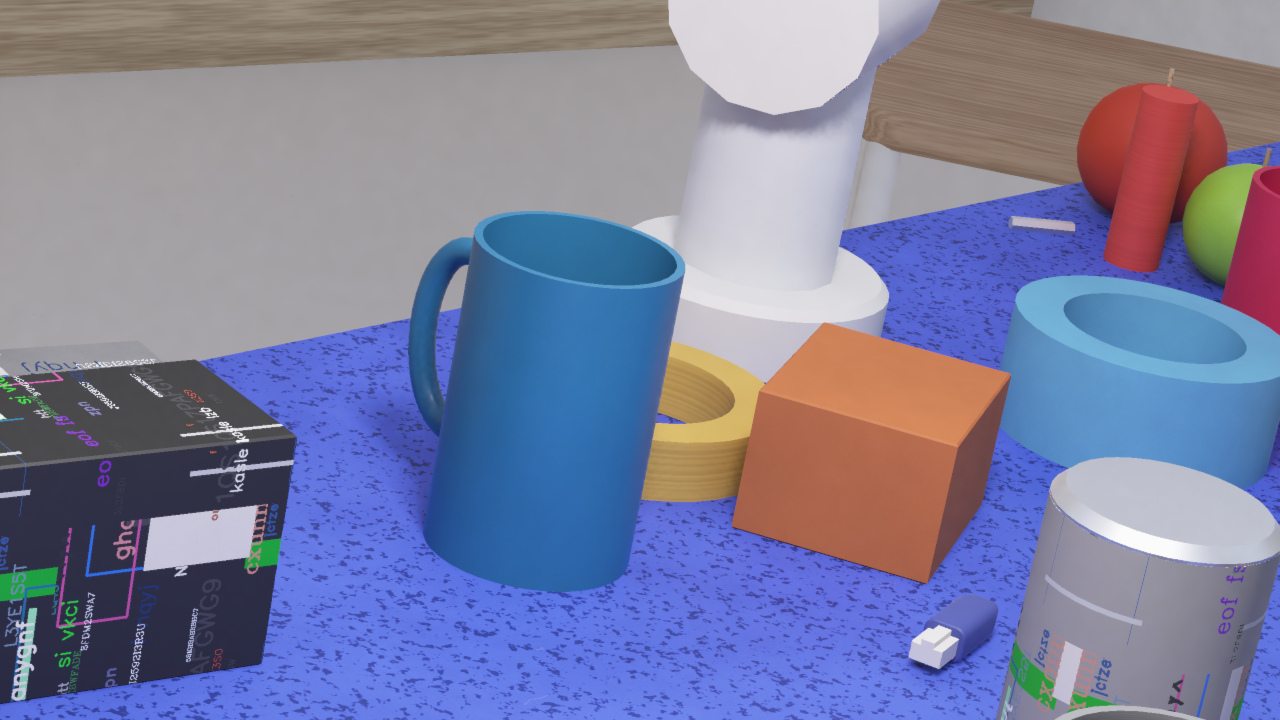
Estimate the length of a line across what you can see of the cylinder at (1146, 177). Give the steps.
Physical span ≈ 2.6 cm
Opposite edges: (1123, 172), (1178, 185)
Span in the image = √((1178 − 1123)² + (185 − 172)²) = 57 px
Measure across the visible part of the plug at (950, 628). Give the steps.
Physical span ≈ 1.7 cm
Opposite edges: (938, 613), (969, 652)
Span in the image = √((969 − 938)² + (652 − 613)²) = 50 px
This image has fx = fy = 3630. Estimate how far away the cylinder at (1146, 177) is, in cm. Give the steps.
Depth = focal length × physical span / span in the image = 3630 × 2.6 / 57 = 165.6 cm
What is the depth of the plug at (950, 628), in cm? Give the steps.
Depth = focal length × physical span / span in the image = 3630 × 1.7 / 50 = 123.4 cm
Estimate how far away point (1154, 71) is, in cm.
318.3
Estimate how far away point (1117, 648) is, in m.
1.106
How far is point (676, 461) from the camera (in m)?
1.337
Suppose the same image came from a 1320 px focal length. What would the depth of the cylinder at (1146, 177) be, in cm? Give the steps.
Depth = focal length × physical span / span in the image = 1320 × 2.6 / 57 = 60.2 cm
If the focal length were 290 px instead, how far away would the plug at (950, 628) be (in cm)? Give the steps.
Depth = focal length × physical span / span in the image = 290 × 1.7 / 50 = 9.9 cm
